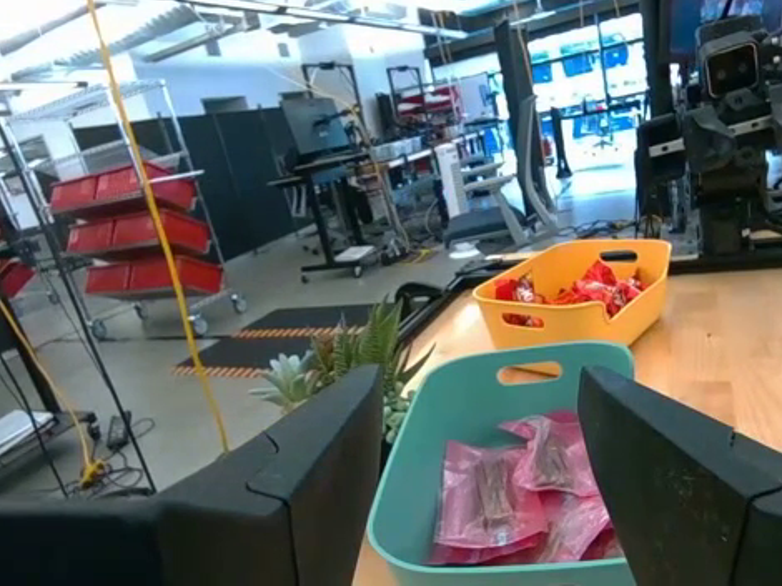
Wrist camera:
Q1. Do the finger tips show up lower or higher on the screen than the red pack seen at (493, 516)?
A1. higher

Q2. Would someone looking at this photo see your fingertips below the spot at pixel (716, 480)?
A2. no

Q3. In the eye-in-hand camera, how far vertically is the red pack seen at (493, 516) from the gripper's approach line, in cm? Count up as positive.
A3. -17.1

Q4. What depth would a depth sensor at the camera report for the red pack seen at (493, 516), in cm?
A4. 30.8

